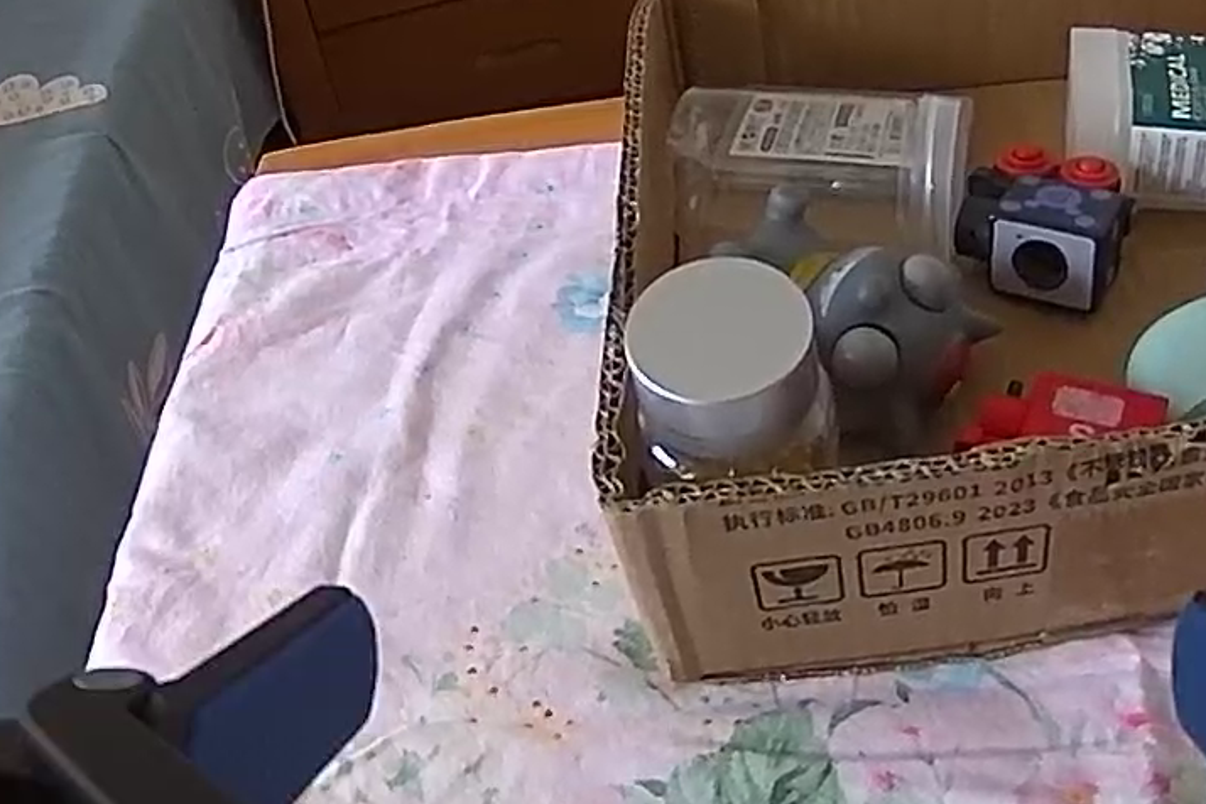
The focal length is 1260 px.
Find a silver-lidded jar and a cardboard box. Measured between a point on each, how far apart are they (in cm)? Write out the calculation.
Silver-lidded jar: pixel (727, 360), depth: about 25.6 cm
Cardboard box: pixel (1129, 539), depth: about 28.3 cm
Offset across the image: about 10.2 cm
Depth offset = 28.3 - 25.6 = 2.7 cm
Straight-line distance = sqrt(offset across the image^2 + depth offset^2) = sqrt(10.2^2 + 2.7^2) = 10.6 cm
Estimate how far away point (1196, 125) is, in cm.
38.1
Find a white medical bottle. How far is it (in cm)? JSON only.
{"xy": [1196, 120], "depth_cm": 38.1}
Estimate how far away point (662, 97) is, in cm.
42.0
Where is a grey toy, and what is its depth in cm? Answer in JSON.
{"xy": [892, 318], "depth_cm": 33.2}
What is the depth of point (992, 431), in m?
0.317
